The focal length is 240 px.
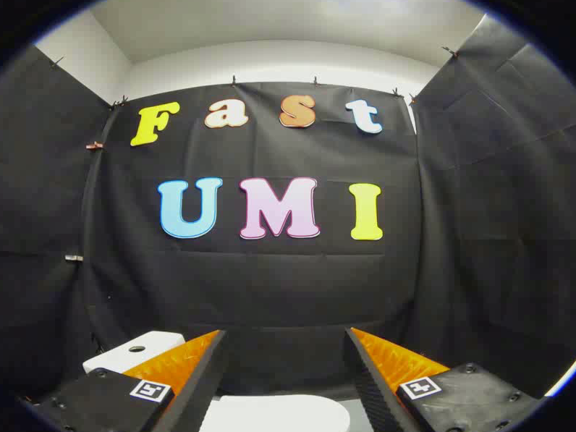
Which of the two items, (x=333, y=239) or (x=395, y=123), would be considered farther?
(x=395, y=123)

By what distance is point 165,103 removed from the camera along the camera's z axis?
1345 millimetres

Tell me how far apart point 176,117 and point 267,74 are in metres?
0.821

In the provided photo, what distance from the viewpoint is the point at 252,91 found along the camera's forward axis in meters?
1.425

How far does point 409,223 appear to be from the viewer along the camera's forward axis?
44.72 inches

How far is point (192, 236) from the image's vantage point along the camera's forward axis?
104.5 centimetres

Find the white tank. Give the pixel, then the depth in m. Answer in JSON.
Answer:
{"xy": [130, 352], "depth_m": 0.417}

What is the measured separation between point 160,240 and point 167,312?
16.17 inches

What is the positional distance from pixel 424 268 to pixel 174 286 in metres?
1.234

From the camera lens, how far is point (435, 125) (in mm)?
1217

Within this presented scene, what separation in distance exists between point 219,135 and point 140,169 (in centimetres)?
51.1

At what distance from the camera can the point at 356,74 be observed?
1672 mm

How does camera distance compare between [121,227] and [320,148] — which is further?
[320,148]

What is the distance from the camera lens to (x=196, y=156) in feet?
3.944

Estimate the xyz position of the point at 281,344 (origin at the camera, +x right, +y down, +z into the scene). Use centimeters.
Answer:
(-3.2, 66.9, 93.3)

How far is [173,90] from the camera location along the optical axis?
4.582 feet

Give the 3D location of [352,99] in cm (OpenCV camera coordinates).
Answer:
(46.2, -98.1, 148.8)

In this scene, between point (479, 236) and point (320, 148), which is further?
point (320, 148)
